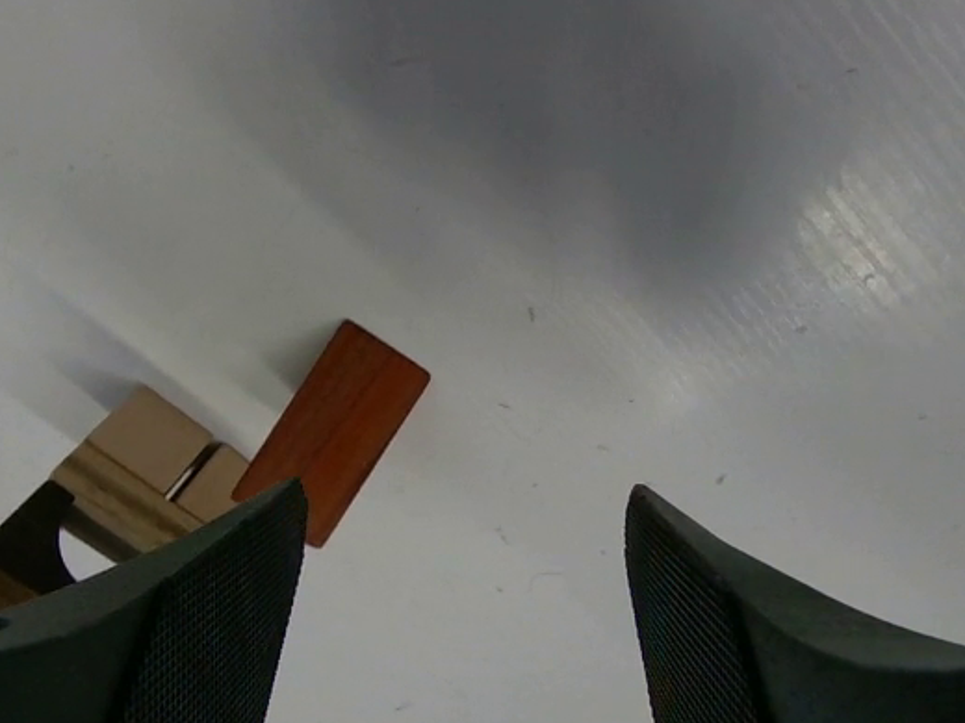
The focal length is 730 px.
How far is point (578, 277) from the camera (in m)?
0.18
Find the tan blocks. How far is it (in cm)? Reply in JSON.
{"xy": [140, 447], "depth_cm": 23.9}
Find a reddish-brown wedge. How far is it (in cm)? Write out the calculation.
Position in the image: (338, 429)
Endpoints: (285, 406), (376, 464)
Size in pixels = sqrt((376 - 285)^2 + (464 - 406)^2) = 108 px
Physical size ≈ 3.1 cm
Depth = focal length * physical size / size in pixels = 730 * 3.1 / 108 = 21.0 cm
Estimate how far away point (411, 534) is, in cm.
26.3
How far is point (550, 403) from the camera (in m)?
0.20
